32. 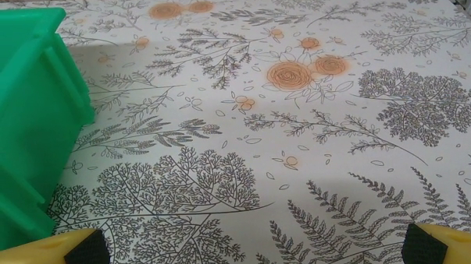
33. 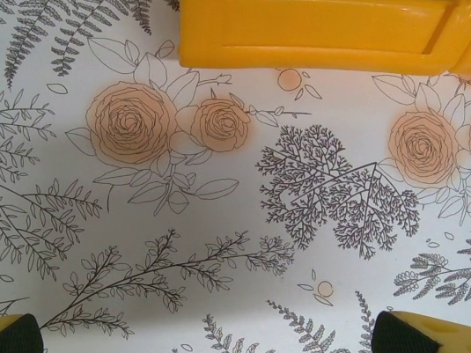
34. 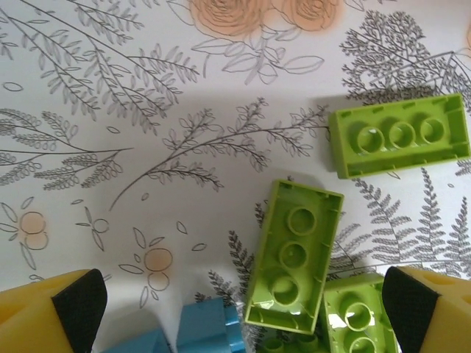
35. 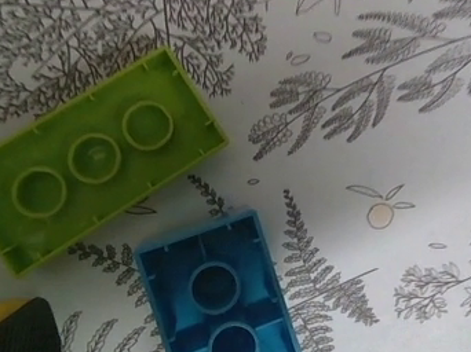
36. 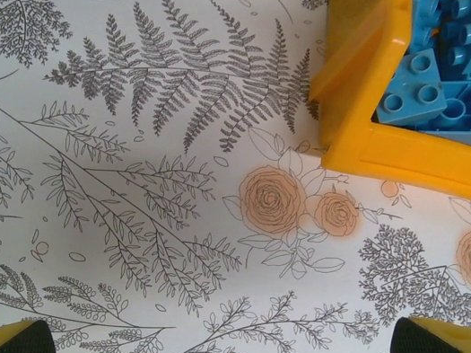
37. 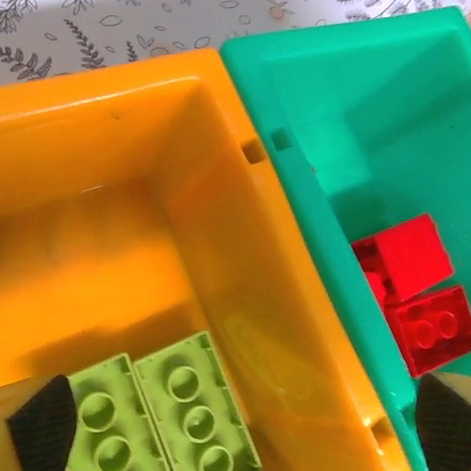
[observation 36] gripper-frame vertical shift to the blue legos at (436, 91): up: 49 mm
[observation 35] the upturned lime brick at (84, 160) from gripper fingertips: 80 mm
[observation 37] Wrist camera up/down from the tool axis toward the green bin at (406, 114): up
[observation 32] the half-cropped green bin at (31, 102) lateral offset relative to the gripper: left: 123 mm
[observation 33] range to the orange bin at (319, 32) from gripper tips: 117 mm
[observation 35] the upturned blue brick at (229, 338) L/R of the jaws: left
